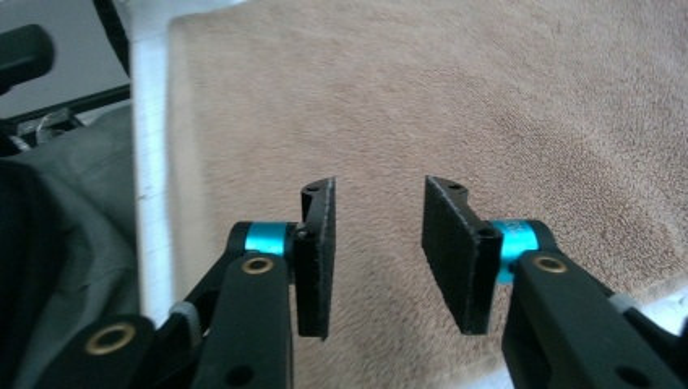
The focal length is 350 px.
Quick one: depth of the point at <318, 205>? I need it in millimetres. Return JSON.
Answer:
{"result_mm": 94}
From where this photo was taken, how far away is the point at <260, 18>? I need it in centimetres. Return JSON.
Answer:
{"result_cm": 32.3}
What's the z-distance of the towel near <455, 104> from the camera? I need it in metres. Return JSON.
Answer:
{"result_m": 0.228}
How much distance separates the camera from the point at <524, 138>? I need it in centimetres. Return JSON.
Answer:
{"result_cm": 20.7}
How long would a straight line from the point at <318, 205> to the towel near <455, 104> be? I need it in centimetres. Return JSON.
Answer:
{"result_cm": 16.7}
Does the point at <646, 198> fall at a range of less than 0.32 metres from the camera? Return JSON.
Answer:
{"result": true}
